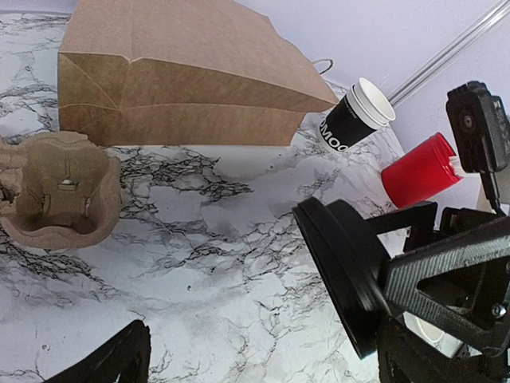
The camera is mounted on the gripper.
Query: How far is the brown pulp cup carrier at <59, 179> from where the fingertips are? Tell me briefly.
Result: Looks like 231 millimeters.
